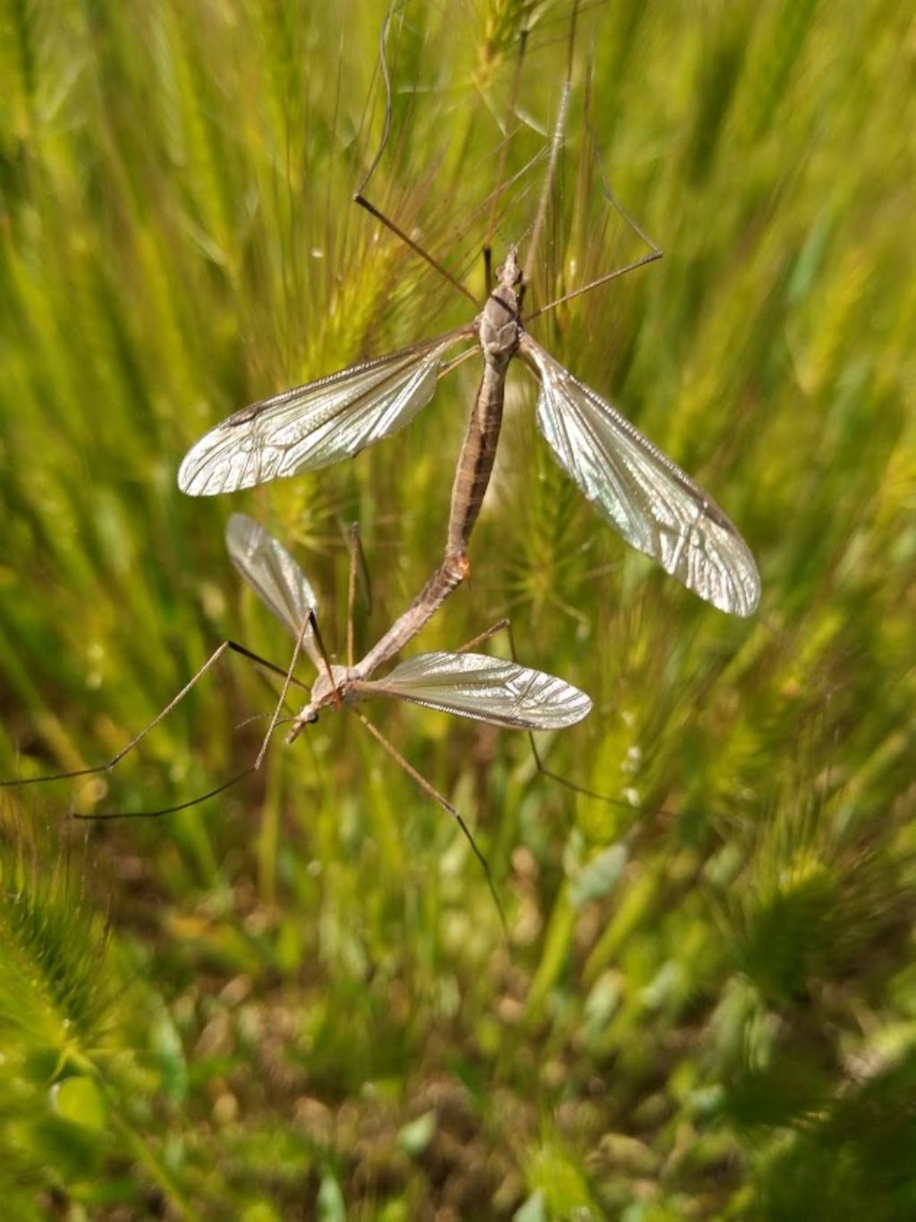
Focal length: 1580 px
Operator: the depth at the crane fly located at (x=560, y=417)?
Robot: 10 cm
